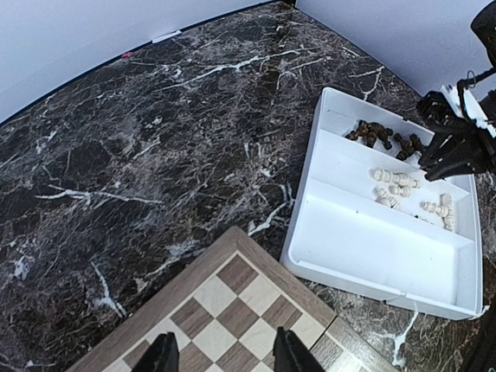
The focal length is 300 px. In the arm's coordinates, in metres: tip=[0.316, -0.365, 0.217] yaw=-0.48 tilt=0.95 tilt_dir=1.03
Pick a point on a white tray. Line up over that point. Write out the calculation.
White tray: pixel (351, 243)
Going straight down, the gripper lands at: (210, 346)
Gap right in the image ≈ 0.165 m
Gap up in the image ≈ 0.105 m
Image right, in the arm's axes = (cos(yaw), sin(yaw)) = (cos(-0.48), sin(-0.48)) = (0.887, -0.462)
Image up, in the arm's axes = (-sin(yaw), cos(yaw)) = (0.462, 0.887)
Move = gap right × image right + gap up × image up = 0.165 × (0.887, -0.462) + 0.105 × (0.462, 0.887) = (0.195, 0.017) m
Goal = tip + move = (0.316, -0.365) + (0.195, 0.017) = (0.511, -0.348) m
Length of the move = √(0.195² + 0.017²) = 0.196 m
Lined up to begin with (within 0.02 m)? 0.196 ≥ 0.02, so no
